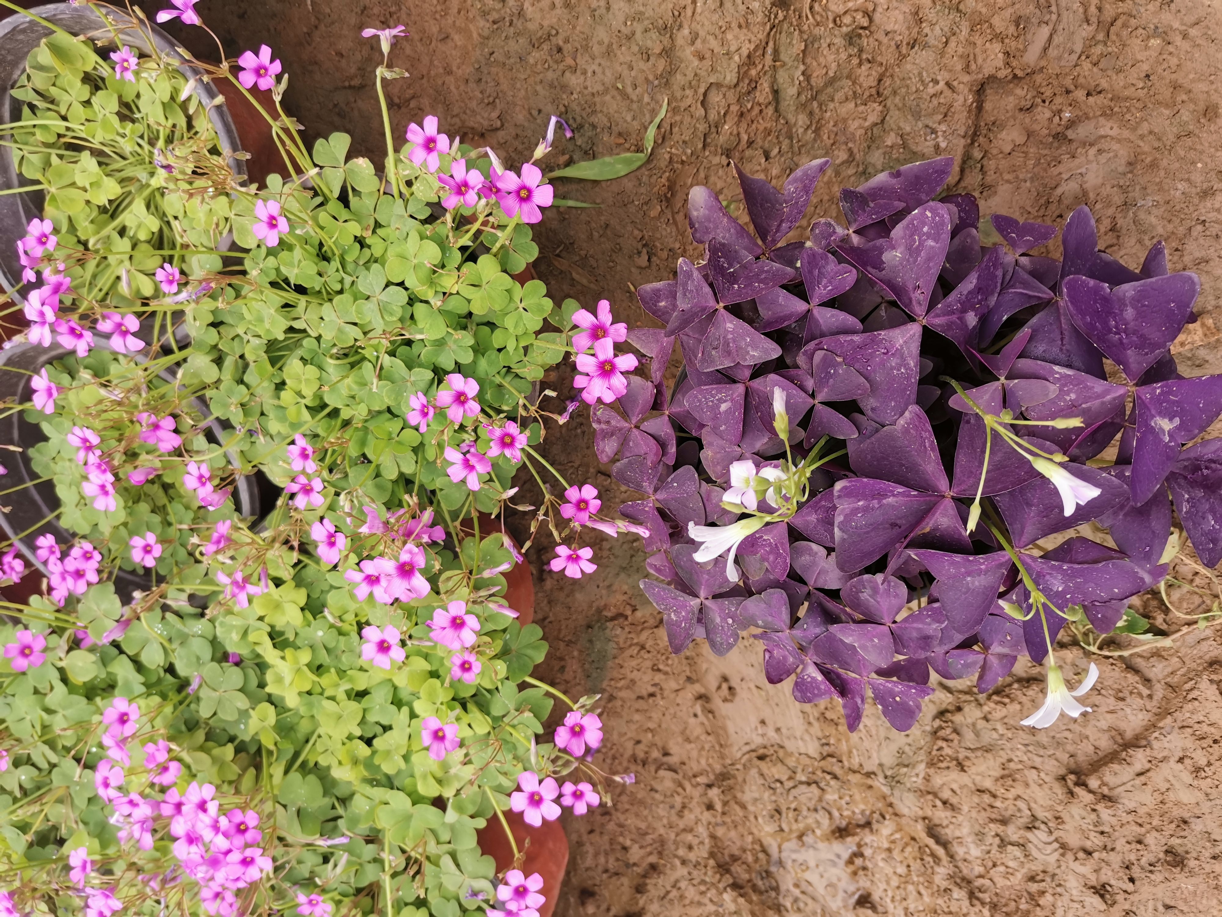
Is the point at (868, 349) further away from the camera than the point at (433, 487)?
no
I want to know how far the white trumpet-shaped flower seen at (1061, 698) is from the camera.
296 millimetres
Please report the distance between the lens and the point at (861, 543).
295 millimetres
